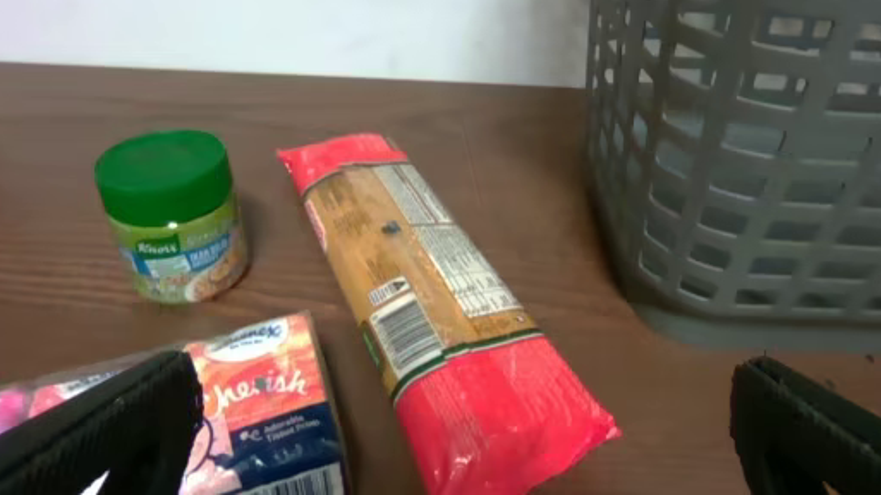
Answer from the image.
1. Is it wrong to say that the red pasta packet at column 502, row 416 sits right of the long multicoloured tissue pack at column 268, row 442 from the camera's point of view?
No
2. Starting your eye at the red pasta packet at column 502, row 416 in the image and moving it to the long multicoloured tissue pack, does your gaze move right or left?
Left
